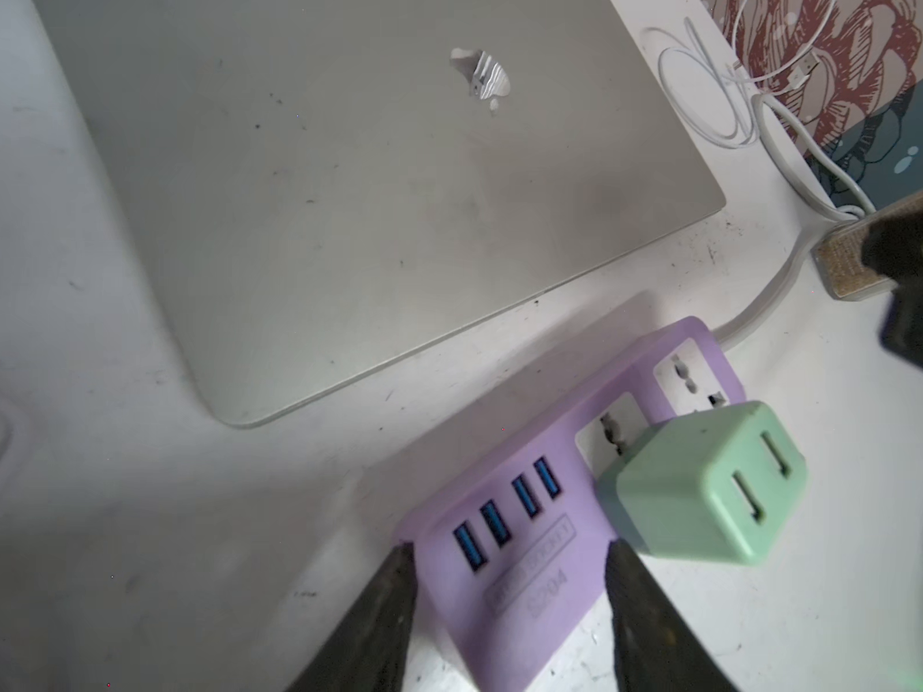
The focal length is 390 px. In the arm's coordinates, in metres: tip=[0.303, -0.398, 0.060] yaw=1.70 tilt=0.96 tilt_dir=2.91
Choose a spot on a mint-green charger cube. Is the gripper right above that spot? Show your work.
Mint-green charger cube: pixel (704, 497)
Spot straight below the gripper: (482, 553)
Offset right in the image ≈ 0.040 m
Offset up in the image ≈ 0.012 m
Image right, in the arm's axes = (cos(yaw), sin(yaw)) = (cos(1.70), sin(1.70)) = (-0.129, 0.992)
Image up, in the arm's axes = (-sin(yaw), cos(yaw)) = (-0.992, -0.129)
Move = offset right · image right + offset up · image up = 0.040 · (-0.129, 0.992) + 0.012 · (-0.992, -0.129) = (-0.017, 0.038) m
Target = tip + move = (0.303, -0.398) + (-0.017, 0.038) = (0.286, -0.360) m
Length of the move = √((-0.017)² + 0.038²) = 0.042 m
Lined up (within 0.02 m)? 0.042 ≥ 0.02, so no
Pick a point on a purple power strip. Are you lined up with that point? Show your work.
Purple power strip: pixel (531, 570)
Spot straight below the gripper: (482, 553)
Offset right in the image ≈ 0.015 m
Offset up in the image ≈ -0.005 m
Image right, in the arm's axes = (cos(yaw), sin(yaw)) = (cos(1.70), sin(1.70)) = (-0.129, 0.992)
Image up, in the arm's axes = (-sin(yaw), cos(yaw)) = (-0.992, -0.129)
Move = offset right · image right + offset up · image up = 0.015 · (-0.129, 0.992) + (-0.005) · (-0.992, -0.129) = (0.003, 0.016) m
Target = tip + move = (0.303, -0.398) + (0.003, 0.016) = (0.306, -0.382) m
Length of the move = √(0.003² + 0.016²) = 0.016 m
Lined up (within 0.02 m)? 0.016 < 0.02, so yes
